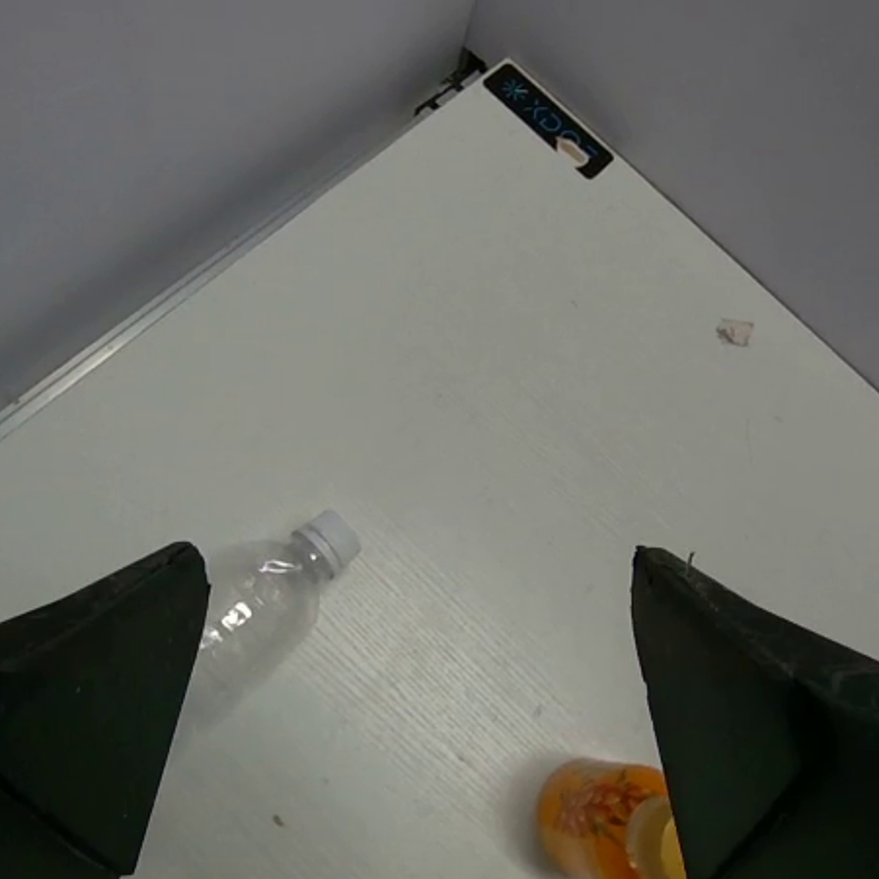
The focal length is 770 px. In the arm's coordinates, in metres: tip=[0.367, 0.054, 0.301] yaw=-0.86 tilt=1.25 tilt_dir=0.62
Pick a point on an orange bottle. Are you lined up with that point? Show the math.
Orange bottle: at (603, 813)
Spot straight below the gripper: (291, 681)
Offset right in the picture ≈ 0.141 m
Offset up in the picture ≈ -0.062 m
Picture right, in the arm's axes = (cos(yaw), sin(yaw)) = (cos(-0.86), sin(-0.86)) = (0.652, -0.758)
Picture up, in the arm's axes = (-sin(yaw), cos(yaw)) = (0.758, 0.652)
Move = offset right × picture right + offset up × picture up = 0.141 × (0.652, -0.758) + (-0.062) × (0.758, 0.652) = (0.045, -0.147) m
New position = tip + move = (0.367, 0.054) + (0.045, -0.147) = (0.412, -0.093) m
Length of the move = √(0.045² + (-0.147)²) = 0.154 m
Lined up (within 0.02 m)? 0.154 ≥ 0.02, so no
